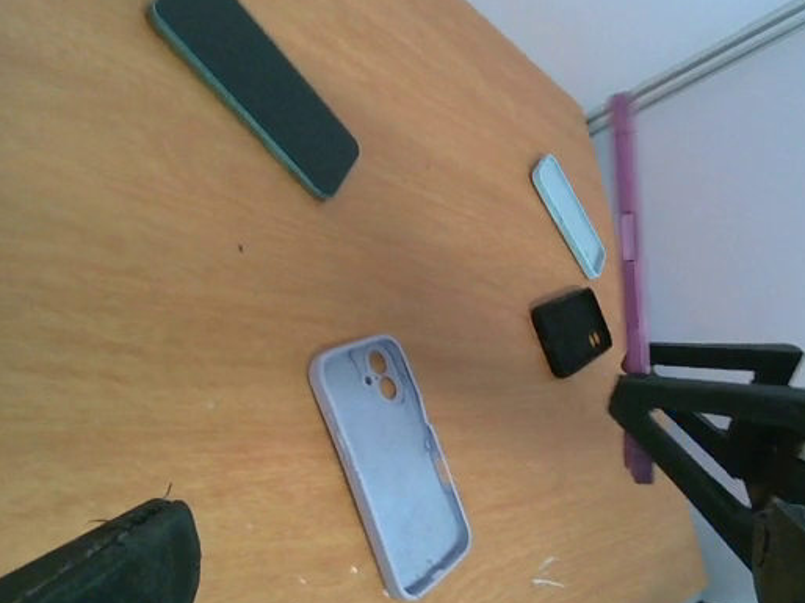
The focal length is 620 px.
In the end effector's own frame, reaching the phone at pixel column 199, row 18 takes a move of 166 millimeters left, 75 millimeters up and 325 millimeters forward.
